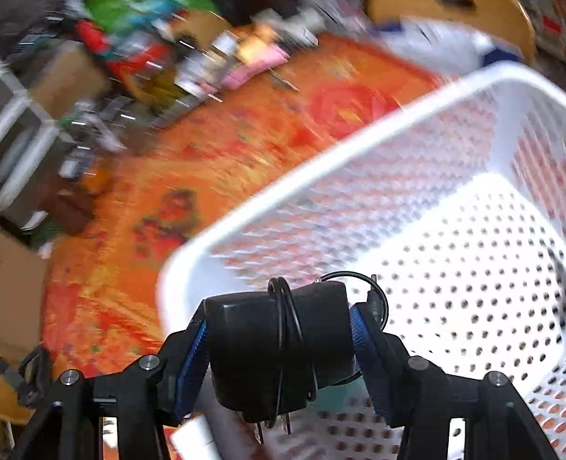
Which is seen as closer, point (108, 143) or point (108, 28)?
point (108, 143)

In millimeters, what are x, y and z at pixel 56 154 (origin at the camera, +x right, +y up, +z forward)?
(-488, 165, 458)

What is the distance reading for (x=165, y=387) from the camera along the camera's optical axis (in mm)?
66

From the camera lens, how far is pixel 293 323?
0.302 feet

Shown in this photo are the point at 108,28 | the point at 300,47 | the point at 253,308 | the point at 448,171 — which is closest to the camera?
the point at 253,308

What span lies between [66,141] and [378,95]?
635 mm

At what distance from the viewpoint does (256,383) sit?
0.086 meters

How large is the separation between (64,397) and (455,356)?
0.237 m

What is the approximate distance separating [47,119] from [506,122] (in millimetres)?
781

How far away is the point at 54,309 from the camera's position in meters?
0.394

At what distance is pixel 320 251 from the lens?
0.212 m

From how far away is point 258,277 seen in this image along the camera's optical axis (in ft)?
0.669

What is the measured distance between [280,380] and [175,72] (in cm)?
58.4

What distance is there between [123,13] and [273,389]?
1.126 metres

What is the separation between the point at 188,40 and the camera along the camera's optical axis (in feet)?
1.795

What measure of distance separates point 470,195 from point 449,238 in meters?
0.054

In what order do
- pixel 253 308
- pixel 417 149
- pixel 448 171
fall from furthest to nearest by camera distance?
1. pixel 448 171
2. pixel 417 149
3. pixel 253 308

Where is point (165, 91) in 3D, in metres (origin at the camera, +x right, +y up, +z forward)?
(-0.234, 0.276, 0.488)

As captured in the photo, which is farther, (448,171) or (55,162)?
(55,162)

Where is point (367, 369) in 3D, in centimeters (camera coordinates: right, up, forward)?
(2.8, -4.5, 8.2)

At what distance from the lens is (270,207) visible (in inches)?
6.29

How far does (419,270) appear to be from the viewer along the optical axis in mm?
222

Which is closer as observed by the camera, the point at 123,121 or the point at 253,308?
the point at 253,308
